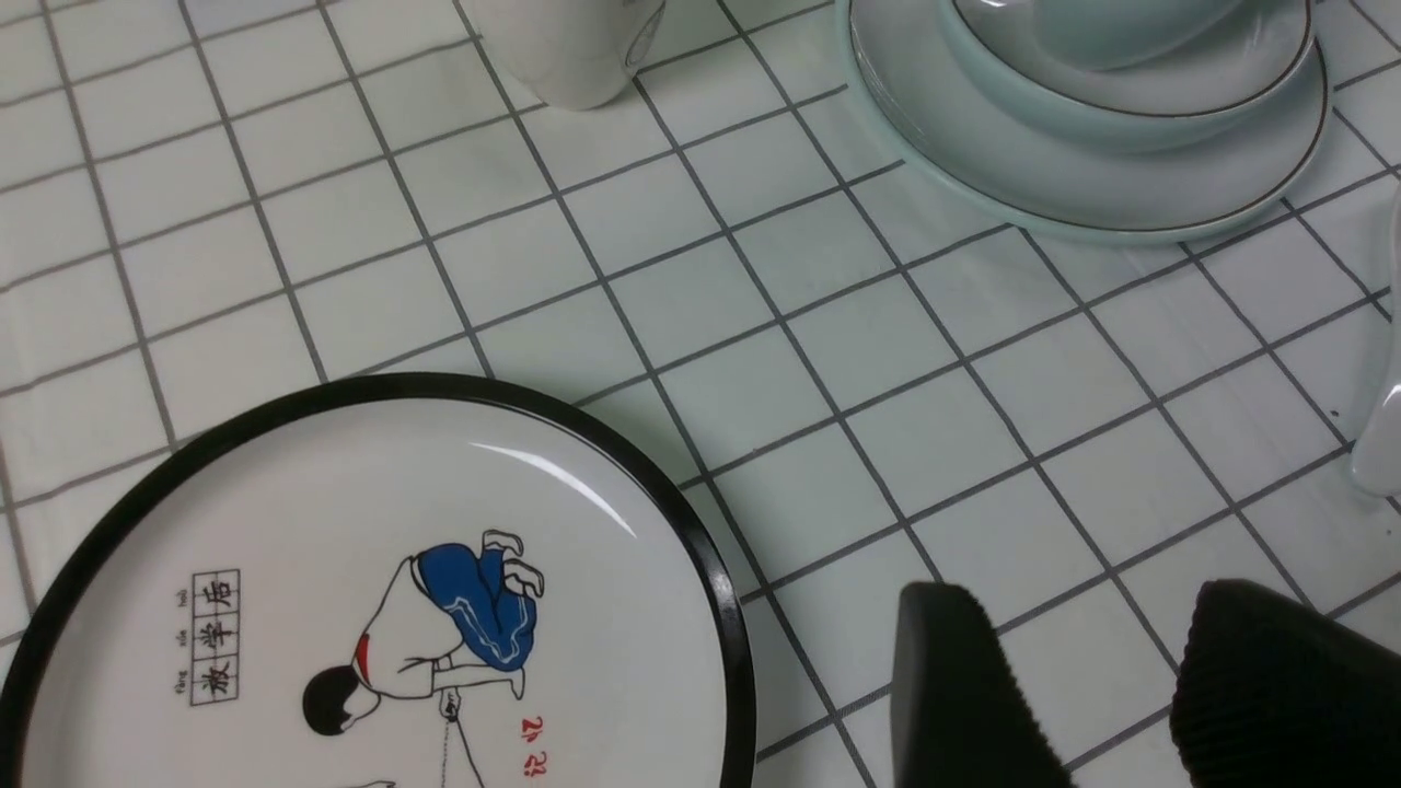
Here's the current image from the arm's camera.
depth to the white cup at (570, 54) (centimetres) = 33.2
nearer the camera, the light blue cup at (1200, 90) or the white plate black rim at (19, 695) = white plate black rim
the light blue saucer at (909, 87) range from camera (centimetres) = 37.1
